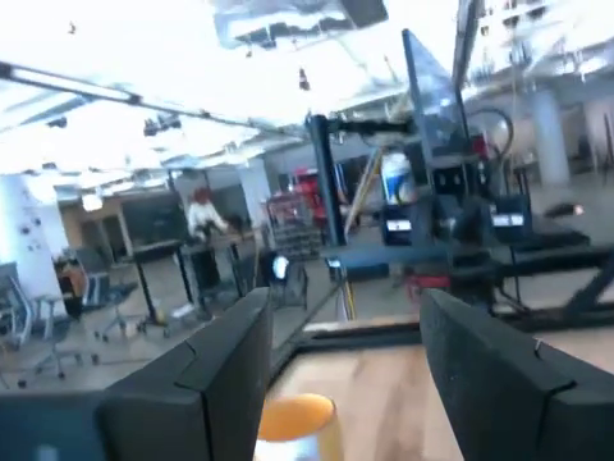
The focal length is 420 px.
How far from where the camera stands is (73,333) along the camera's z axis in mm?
4097

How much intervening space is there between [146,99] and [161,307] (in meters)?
2.195

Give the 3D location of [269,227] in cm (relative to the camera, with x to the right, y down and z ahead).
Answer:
(-38.8, -3.3, 428.0)

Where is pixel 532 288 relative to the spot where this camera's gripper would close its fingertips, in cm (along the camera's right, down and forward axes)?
(42.1, 9.1, 67.4)

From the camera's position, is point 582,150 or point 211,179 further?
point 211,179

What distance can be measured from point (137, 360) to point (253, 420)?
10.995 feet

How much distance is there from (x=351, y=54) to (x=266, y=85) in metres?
0.929

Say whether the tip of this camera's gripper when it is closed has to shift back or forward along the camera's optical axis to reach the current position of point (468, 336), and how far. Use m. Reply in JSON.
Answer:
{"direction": "back", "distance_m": 0.030}

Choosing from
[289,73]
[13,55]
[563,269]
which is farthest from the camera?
[289,73]

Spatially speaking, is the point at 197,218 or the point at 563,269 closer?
the point at 563,269

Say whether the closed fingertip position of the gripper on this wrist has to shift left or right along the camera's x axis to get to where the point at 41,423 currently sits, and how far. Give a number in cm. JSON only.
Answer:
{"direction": "left", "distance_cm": 3.4}

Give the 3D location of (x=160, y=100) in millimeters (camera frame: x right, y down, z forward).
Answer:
(-1568, -1391, 4446)

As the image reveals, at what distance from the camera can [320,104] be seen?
4.400 metres

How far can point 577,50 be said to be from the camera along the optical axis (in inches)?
136.34

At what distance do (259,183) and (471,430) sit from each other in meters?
4.351

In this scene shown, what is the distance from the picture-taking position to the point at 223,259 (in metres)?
4.347

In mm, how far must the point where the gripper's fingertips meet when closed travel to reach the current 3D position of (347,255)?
1038

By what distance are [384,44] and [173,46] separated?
1.915 metres

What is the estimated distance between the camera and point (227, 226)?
14.282 feet

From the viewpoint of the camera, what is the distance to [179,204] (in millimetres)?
4376

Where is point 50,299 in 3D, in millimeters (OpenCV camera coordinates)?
(-2720, 725, 4375)

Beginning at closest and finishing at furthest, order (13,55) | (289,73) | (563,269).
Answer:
(563,269)
(13,55)
(289,73)

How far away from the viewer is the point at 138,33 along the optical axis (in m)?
3.441

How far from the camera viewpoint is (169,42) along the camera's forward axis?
359.3 cm

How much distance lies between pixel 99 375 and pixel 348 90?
344.2cm

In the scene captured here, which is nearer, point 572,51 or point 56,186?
point 572,51

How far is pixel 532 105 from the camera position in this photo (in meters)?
3.612
